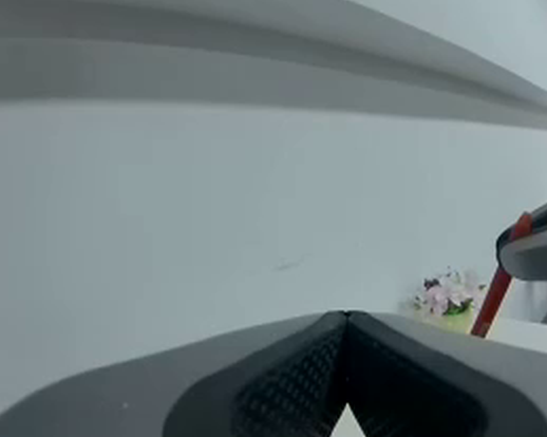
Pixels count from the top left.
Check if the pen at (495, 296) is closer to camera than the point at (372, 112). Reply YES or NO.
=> YES
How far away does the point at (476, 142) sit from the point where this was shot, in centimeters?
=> around 89.6 cm
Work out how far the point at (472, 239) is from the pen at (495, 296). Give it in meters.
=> around 0.856 m
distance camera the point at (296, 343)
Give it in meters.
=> around 0.094 m
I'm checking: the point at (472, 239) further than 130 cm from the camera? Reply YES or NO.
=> NO
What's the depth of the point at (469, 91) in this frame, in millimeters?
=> around 882 mm
